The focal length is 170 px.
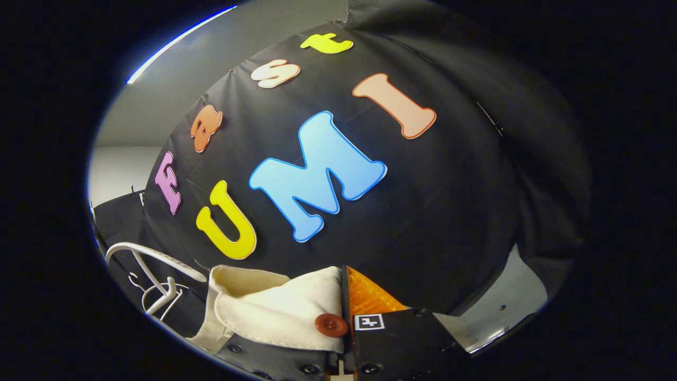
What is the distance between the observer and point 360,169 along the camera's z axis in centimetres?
46.5

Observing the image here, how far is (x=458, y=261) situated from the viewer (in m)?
0.503

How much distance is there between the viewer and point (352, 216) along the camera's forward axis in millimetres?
478

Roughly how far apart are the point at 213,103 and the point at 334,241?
2.766 ft

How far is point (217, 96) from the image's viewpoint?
1.618 feet

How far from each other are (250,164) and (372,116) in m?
0.423

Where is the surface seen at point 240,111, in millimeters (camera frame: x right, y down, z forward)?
(-377, -356, 488)

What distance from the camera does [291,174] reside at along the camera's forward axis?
0.476 meters

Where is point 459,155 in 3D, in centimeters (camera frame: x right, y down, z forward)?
(40.8, -15.2, 46.0)

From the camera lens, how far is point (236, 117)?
49.0 cm

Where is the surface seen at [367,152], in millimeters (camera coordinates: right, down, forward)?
(78, -138, 466)

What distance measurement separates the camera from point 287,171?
1.562 feet

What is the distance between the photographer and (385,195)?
1.553 feet

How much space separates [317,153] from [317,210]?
0.188 meters

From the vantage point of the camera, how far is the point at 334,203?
472 mm

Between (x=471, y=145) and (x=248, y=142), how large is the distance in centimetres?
78.8

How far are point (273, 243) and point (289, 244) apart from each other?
5.6 cm

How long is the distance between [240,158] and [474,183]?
2.728 ft
